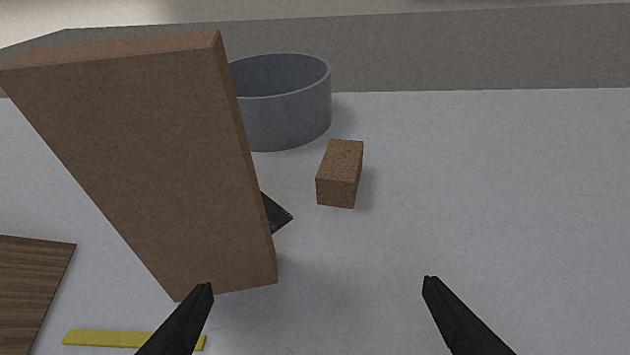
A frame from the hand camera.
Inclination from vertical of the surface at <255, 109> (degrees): 0
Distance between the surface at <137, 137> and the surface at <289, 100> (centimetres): 20.0
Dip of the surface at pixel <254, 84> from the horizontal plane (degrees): 90
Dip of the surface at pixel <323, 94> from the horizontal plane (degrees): 90
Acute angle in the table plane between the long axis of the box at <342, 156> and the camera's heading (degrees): 17
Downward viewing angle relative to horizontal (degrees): 40
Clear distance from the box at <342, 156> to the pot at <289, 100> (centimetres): 5.1
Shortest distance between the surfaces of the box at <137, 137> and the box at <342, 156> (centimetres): 6.2
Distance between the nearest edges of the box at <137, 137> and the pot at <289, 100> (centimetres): 14.4
